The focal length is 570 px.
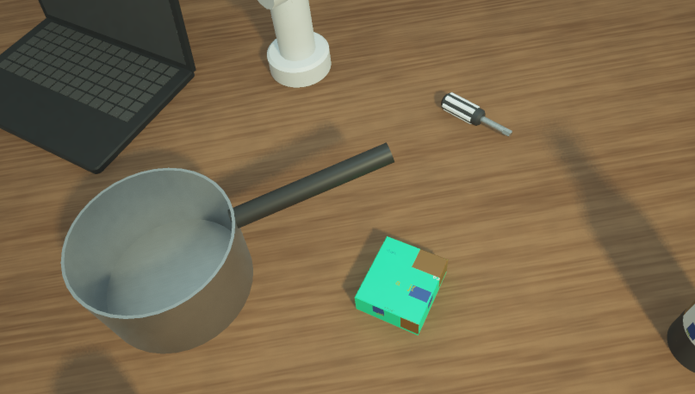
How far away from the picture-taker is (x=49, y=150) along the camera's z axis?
75.8 cm

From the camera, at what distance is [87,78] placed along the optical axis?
82.7 centimetres

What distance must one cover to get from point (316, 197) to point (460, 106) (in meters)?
0.217

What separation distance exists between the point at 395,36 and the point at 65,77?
48.2 cm

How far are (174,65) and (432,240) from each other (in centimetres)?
45.8

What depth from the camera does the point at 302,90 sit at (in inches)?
31.36

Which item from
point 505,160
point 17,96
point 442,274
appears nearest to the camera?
point 442,274

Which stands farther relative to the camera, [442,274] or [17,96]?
[17,96]

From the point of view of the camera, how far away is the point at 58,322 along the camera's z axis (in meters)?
0.622

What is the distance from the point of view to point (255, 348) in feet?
1.925

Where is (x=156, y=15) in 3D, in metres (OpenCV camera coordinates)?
(-0.257, -0.245, 0.774)

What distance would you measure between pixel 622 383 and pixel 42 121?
768 mm

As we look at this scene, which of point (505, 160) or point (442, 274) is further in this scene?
point (505, 160)

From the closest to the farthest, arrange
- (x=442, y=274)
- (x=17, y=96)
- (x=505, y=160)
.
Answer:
1. (x=442, y=274)
2. (x=505, y=160)
3. (x=17, y=96)

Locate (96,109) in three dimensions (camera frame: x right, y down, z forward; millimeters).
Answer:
(-343, -119, 789)

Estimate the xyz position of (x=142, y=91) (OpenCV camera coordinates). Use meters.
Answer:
(-0.285, -0.146, 0.801)

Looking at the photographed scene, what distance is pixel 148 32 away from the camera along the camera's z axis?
808mm

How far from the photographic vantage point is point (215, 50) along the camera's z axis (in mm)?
860

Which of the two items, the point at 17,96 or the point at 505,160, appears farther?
the point at 17,96

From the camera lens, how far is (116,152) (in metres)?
0.747

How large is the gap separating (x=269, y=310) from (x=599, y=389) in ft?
1.089

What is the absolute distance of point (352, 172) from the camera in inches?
22.21

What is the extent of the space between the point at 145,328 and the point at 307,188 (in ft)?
0.655
